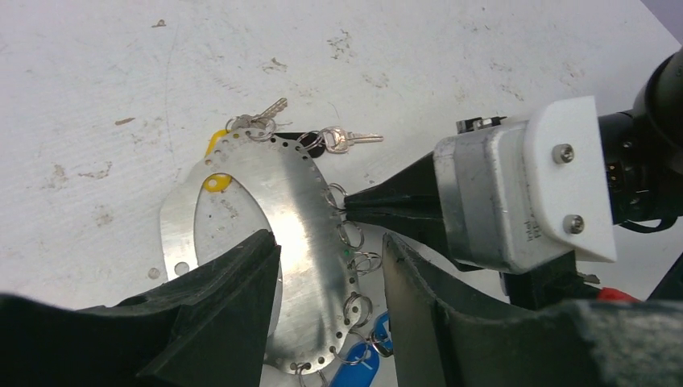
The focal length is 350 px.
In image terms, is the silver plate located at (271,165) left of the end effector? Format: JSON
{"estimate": true}
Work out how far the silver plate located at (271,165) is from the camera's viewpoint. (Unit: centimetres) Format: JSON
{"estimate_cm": 26.1}
